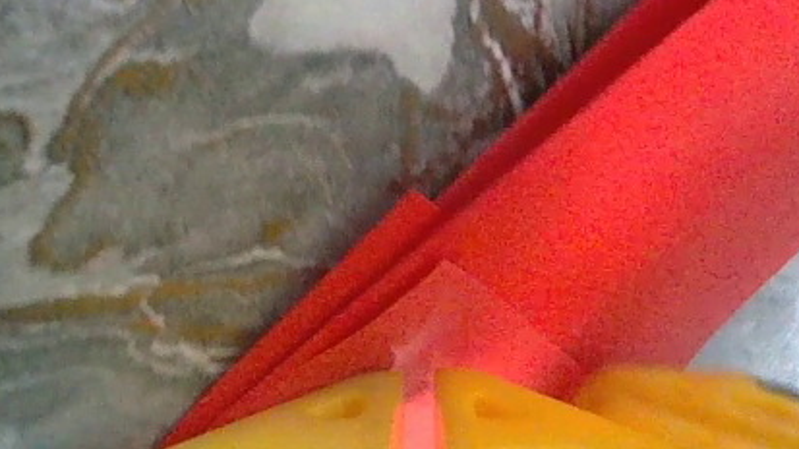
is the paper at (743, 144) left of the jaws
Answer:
no
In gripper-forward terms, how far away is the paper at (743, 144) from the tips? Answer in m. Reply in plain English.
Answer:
In the gripper's forward direction, the gap from the tips to the paper at (743, 144) measures 0.011 m.
